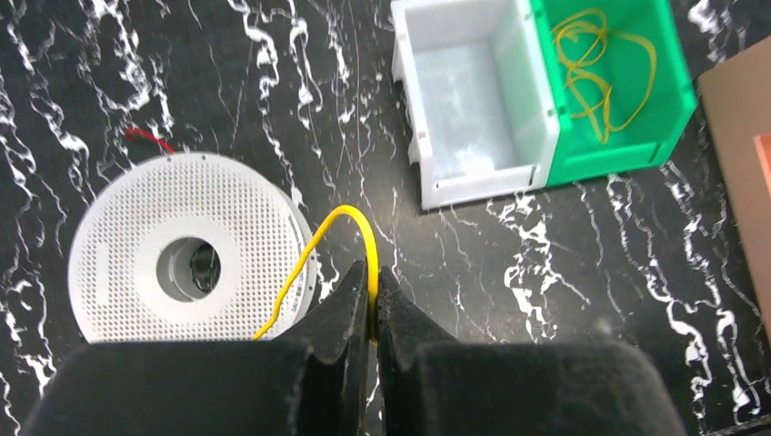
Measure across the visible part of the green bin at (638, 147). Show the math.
Physical size: about 12.1 cm
Edges: (553, 92), (690, 80)
Size in pixels = sqrt((690 - 553)^2 + (92 - 80)^2) = 138 px
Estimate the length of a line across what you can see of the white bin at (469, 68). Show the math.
Physical size: about 12.2 cm
Edges: (408, 106), (547, 79)
Size in pixels = sqrt((547 - 408)^2 + (106 - 79)^2) = 142 px
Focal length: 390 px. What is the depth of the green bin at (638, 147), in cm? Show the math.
Depth = focal length * physical size / size in pixels = 390 * 12.1 / 138 = 34.2 cm
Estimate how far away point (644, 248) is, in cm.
40.1
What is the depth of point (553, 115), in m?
0.331
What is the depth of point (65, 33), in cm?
41.2
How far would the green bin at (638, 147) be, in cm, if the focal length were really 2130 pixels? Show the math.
Depth = focal length * physical size / size in pixels = 2130 * 12.1 / 138 = 186.8 cm
